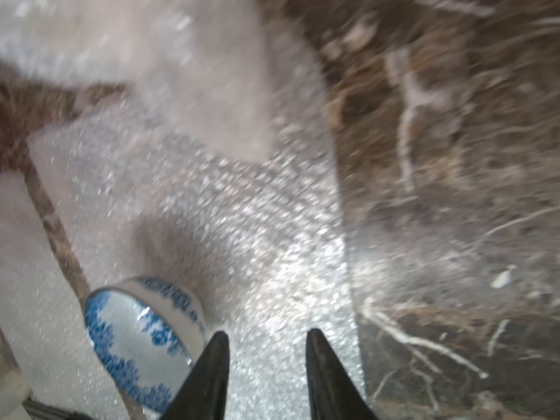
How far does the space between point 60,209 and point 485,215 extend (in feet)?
1.22

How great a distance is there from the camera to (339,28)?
4.82 inches

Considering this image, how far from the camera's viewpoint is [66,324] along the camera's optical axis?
1.075 feet

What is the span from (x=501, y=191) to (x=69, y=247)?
39.3cm

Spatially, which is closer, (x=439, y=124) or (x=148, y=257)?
(x=439, y=124)

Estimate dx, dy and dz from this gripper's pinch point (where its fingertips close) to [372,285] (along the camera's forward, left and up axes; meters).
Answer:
(0.068, -0.067, 0.003)

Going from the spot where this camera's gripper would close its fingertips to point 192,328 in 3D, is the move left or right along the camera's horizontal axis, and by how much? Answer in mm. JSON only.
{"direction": "left", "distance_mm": 60}

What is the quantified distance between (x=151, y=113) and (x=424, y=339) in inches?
9.73

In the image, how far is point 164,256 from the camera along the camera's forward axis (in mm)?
219

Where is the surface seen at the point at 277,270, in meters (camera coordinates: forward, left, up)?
(0.184, 0.003, -0.044)

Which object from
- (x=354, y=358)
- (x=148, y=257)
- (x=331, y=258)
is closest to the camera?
(x=331, y=258)

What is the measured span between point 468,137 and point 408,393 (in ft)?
0.57

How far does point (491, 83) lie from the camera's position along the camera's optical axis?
113mm

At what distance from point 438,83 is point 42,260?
1.460 ft

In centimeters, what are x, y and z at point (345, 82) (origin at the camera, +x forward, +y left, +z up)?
(13.0, -3.5, 6.4)

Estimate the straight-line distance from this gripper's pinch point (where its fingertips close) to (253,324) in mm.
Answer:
125

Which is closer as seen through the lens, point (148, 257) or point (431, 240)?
point (431, 240)

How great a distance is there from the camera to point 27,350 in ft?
1.37

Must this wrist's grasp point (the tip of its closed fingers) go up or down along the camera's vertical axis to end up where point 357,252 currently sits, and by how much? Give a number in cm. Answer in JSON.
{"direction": "up", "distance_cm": 2.4}

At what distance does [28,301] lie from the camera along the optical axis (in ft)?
1.14

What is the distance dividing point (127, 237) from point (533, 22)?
304mm

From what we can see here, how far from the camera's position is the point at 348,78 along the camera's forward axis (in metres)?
0.13

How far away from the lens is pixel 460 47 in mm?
112

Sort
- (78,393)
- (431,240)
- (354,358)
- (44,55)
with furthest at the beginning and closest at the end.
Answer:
(78,393) → (354,358) → (431,240) → (44,55)

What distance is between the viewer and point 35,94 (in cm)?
20.5

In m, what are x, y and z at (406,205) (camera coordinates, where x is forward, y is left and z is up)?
(0.141, -0.073, 0.002)
